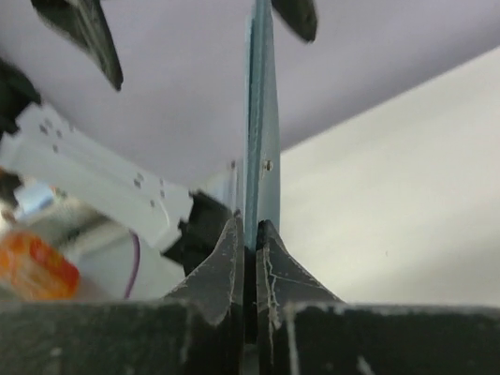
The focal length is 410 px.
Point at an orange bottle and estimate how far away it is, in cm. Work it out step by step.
Location: (25, 264)
Endpoints: (16, 291), (45, 242)
Size in the image = sqrt((45 - 16)**2 + (291 - 242)**2) = 57 px
Actual size ~ 9.8 cm
Distance from the camera = focal length * actual size / size in the image = 410 * 9.8 / 57 = 70.5 cm
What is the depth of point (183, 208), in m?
0.452
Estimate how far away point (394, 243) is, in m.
0.467
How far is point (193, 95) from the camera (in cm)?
71.4
